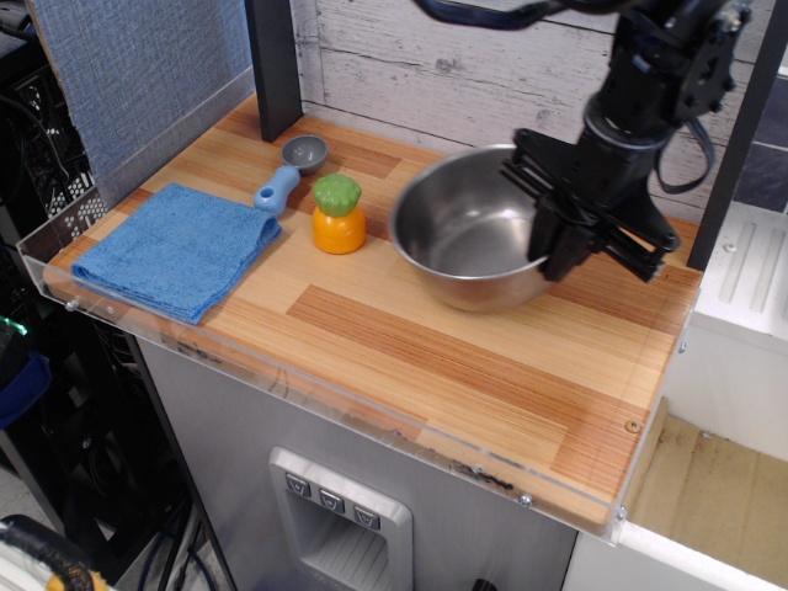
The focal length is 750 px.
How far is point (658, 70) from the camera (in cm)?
31.4
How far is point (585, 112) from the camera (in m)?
0.349
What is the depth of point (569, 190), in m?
0.383
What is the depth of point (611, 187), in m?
0.364
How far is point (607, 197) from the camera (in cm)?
37.0
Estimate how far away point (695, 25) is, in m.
0.278
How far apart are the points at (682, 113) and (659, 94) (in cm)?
1.6
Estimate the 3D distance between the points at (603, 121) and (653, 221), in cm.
6.3
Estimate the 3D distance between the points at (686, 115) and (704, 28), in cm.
5.0
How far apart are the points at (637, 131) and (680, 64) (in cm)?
3.2
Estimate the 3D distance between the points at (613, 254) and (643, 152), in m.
0.069
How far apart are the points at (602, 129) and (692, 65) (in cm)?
5.1
